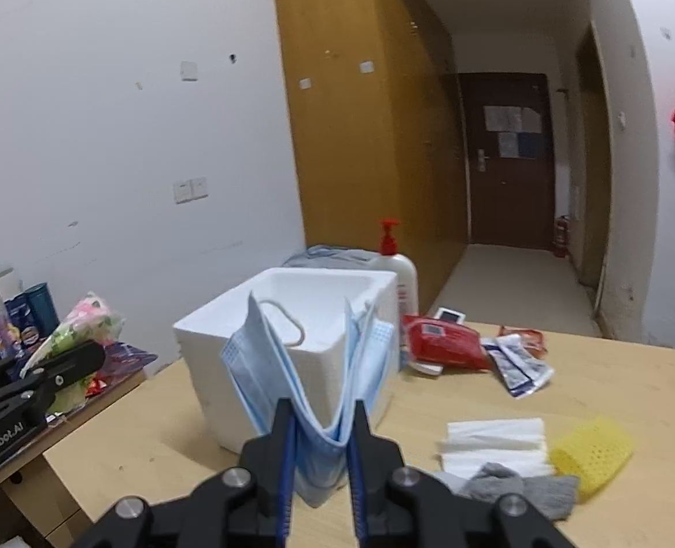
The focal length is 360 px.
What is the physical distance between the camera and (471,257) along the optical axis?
3.496 meters

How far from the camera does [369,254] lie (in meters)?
1.825

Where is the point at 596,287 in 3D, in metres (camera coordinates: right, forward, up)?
(2.188, 2.419, -0.032)

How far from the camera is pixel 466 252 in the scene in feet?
12.155

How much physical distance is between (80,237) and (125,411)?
0.772 metres

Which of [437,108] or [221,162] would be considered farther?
[437,108]

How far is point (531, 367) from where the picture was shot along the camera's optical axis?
0.413m

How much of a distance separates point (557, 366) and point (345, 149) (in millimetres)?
1554

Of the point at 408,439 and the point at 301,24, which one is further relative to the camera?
the point at 301,24

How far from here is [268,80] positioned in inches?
65.05

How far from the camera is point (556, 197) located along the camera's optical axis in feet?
10.985

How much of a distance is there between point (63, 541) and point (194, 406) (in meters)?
0.429

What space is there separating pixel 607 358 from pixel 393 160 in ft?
4.647

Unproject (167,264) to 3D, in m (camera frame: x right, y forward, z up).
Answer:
(-0.640, 1.235, 0.050)

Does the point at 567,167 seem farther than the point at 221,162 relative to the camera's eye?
Yes

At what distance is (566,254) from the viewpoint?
3279 millimetres

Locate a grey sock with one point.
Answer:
(522,489)

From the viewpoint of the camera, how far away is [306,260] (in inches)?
74.36
